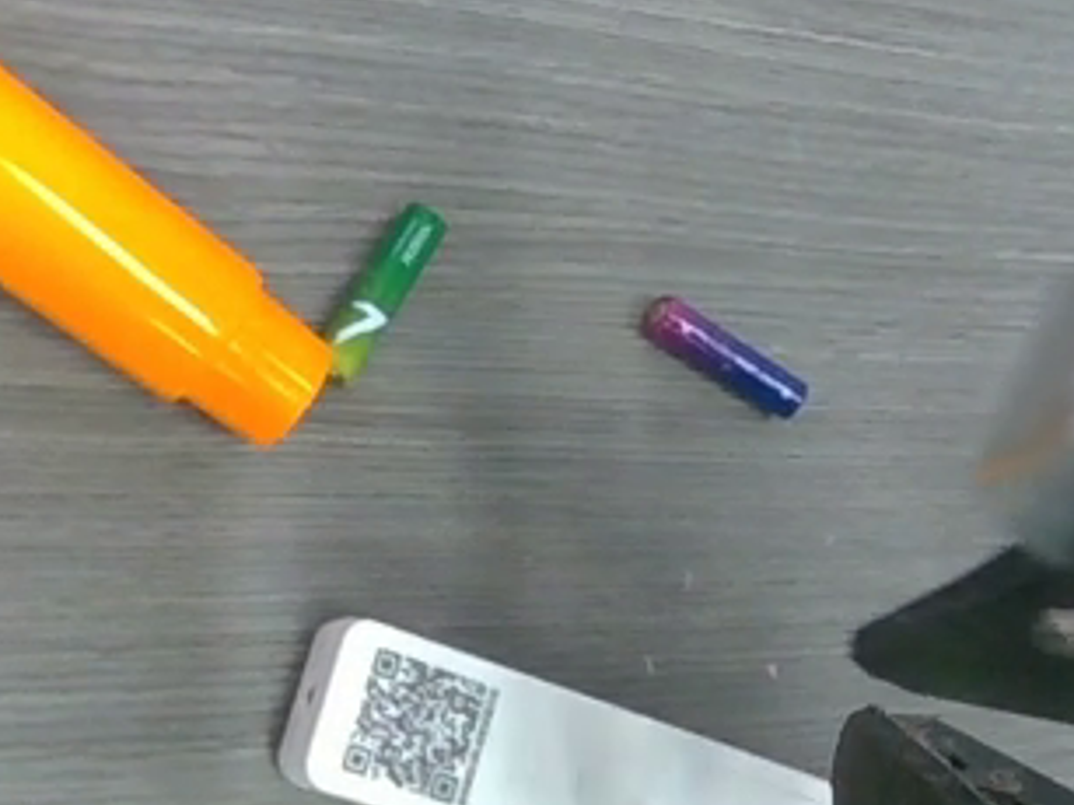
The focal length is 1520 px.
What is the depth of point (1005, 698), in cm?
30.3
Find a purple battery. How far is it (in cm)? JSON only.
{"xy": [683, 330], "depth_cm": 35.0}
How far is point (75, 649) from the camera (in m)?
0.297
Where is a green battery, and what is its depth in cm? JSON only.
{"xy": [383, 285], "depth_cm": 31.8}
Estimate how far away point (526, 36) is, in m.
0.347
